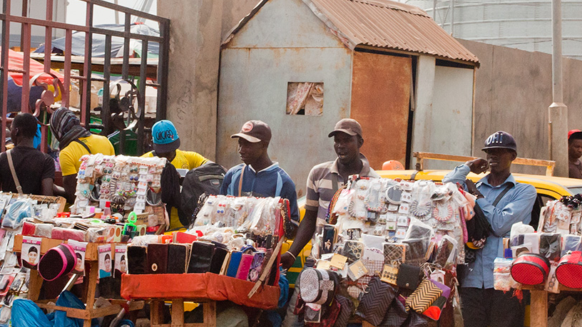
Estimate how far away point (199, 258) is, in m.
6.656
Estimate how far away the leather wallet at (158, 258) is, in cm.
668.0
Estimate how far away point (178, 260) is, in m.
6.676
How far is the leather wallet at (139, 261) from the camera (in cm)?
678.5
